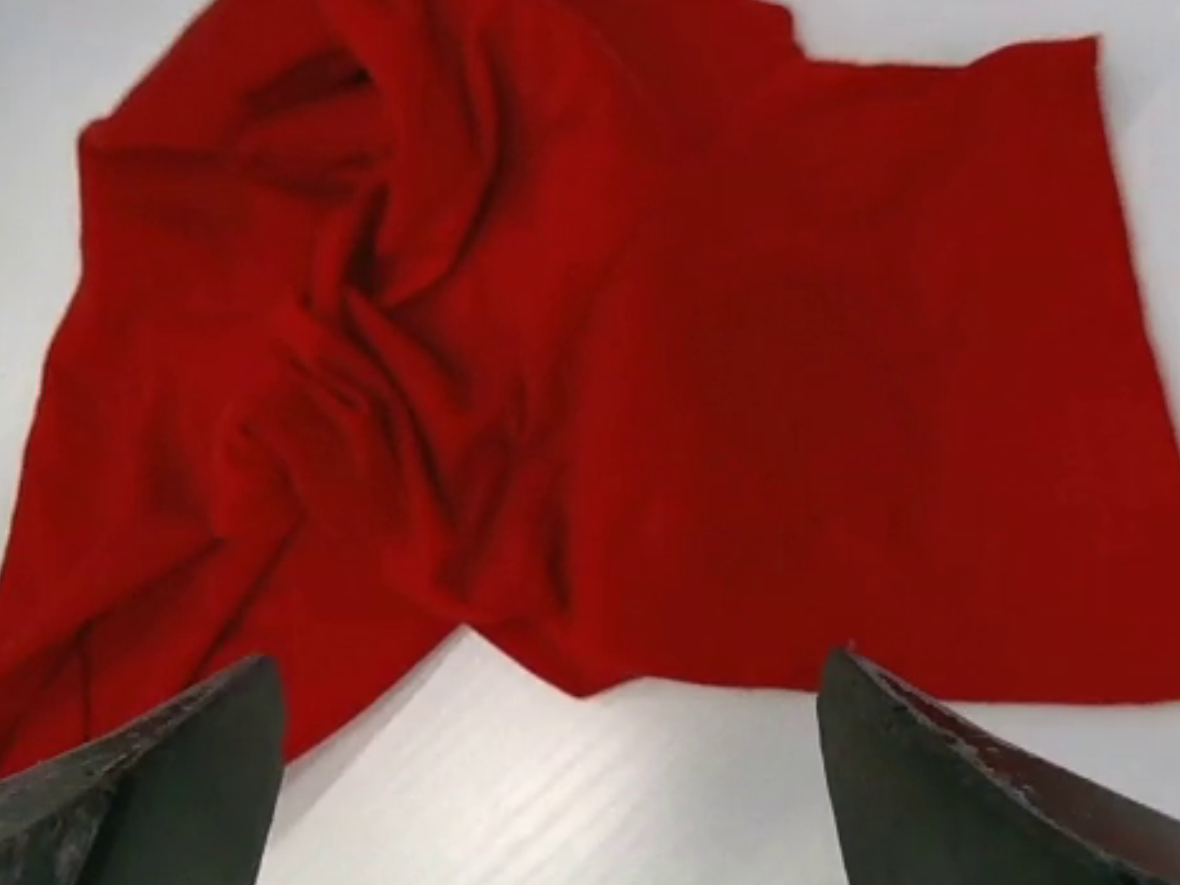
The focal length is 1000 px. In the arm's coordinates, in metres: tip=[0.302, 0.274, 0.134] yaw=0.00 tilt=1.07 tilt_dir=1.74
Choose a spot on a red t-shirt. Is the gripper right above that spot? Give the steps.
Red t-shirt: pixel (606, 357)
Spot straight below the gripper: (684, 694)
Offset right in the picture ≈ -0.020 m
Offset up in the picture ≈ 0.091 m
Picture right, in the arm's axes = (cos(yaw), sin(yaw)) = (cos(0.00), sin(0.00)) = (1.000, 0.000)
Picture up, in the arm's axes = (-sin(yaw), cos(yaw)) = (0.000, 1.000)
Move = offset right × picture right + offset up × picture up = -0.020 × (1.000, 0.000) + 0.091 × (0.000, 1.000) = (-0.020, 0.091) m
New position = tip + move = (0.302, 0.274) + (-0.020, 0.091) = (0.282, 0.365) m
Length of the move = √((-0.020)² + 0.091²) = 0.093 m
Lined up (within 0.02 m)? 0.093 ≥ 0.02, so no
